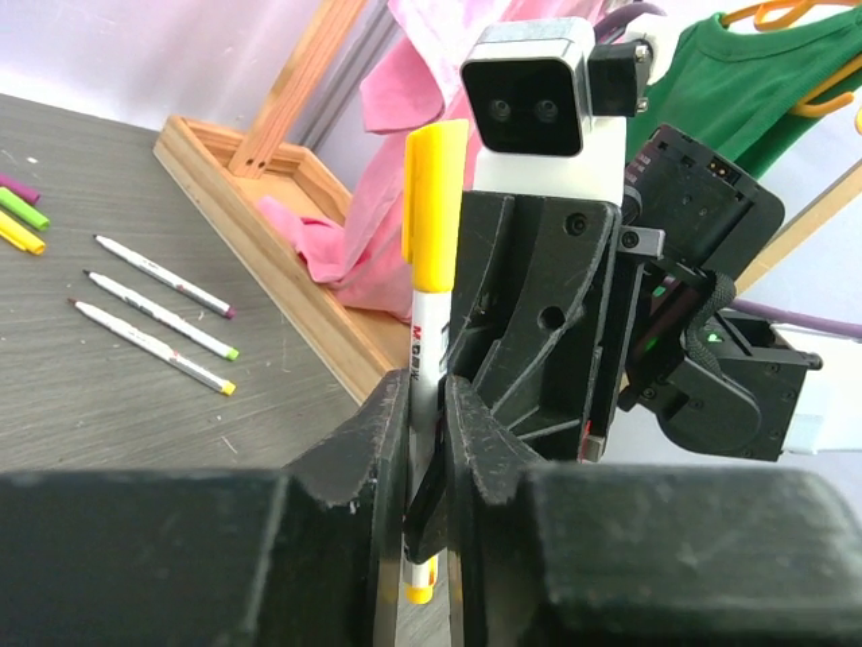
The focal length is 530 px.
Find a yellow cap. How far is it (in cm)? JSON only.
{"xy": [435, 155], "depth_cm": 12.0}
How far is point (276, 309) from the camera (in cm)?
54.5
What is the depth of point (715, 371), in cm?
24.1
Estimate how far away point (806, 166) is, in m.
0.555
